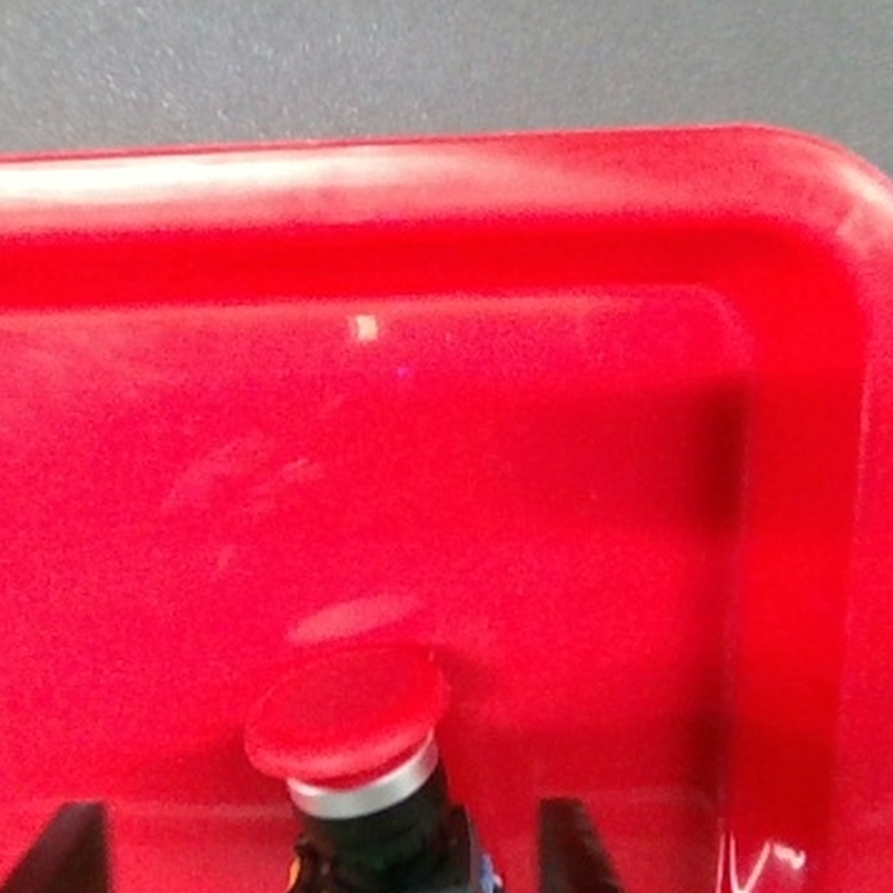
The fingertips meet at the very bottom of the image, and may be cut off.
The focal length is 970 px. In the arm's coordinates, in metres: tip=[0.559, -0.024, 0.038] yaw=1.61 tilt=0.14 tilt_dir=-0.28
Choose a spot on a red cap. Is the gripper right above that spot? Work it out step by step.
Red cap: pixel (346, 711)
Going straight down, the gripper lands at: (329, 852)
Error right in the picture ≈ 0.003 m
Error up in the picture ≈ 0.023 m
Picture right, in the arm's axes = (cos(yaw), sin(yaw)) = (cos(1.61), sin(1.61)) = (-0.039, 0.999)
Picture up, in the arm's axes = (-sin(yaw), cos(yaw)) = (-0.999, -0.039)
Move = error right × picture right + error up × picture up = 0.003 × (-0.039, 0.999) + 0.023 × (-0.999, -0.039) = (-0.023, 0.002) m
Target = tip + move = (0.559, -0.024) + (-0.023, 0.002) = (0.536, -0.022) m
Length of the move = √((-0.023)² + 0.002²) = 0.023 m
Lined up (within 0.02 m)? 0.023 ≥ 0.02, so no
